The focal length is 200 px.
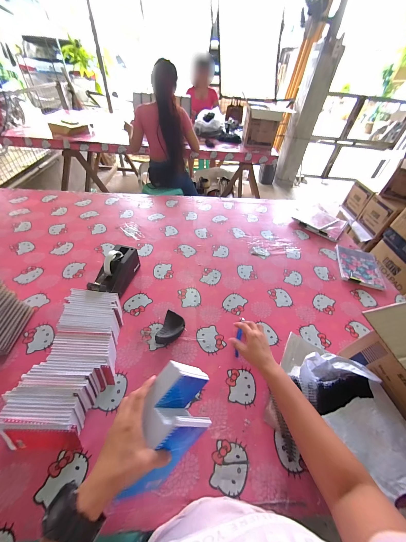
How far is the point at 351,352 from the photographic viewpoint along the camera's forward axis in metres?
0.521

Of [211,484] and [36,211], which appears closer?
[211,484]

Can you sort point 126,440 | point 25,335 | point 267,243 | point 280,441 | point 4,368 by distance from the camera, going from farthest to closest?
1. point 267,243
2. point 25,335
3. point 4,368
4. point 280,441
5. point 126,440

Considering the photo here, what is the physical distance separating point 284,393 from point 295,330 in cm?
26.3

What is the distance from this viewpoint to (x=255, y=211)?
1117mm

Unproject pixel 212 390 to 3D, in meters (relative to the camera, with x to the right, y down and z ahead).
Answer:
(0.025, 0.296, 0.502)

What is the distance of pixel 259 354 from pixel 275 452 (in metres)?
0.201

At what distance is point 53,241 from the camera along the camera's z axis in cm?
83.8

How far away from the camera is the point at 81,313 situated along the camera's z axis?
534 mm

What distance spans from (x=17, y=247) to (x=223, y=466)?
98.5 centimetres

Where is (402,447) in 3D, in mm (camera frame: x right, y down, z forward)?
(351, 311, 356)

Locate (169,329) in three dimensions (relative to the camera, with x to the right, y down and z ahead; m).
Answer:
(-0.096, 0.171, 0.589)

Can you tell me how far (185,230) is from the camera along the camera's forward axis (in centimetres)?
94.6

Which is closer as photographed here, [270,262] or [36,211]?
[270,262]

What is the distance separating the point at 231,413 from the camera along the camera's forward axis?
0.473 m

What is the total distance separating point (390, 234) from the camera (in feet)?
5.149

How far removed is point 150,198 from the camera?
45.33 inches

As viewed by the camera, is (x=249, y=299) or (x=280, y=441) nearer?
(x=280, y=441)

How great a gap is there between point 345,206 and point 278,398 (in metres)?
2.400

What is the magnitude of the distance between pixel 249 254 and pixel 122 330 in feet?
1.857

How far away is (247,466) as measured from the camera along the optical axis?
1.353 feet

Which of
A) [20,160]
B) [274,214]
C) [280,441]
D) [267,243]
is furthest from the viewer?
[20,160]

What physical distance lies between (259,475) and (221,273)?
546 mm
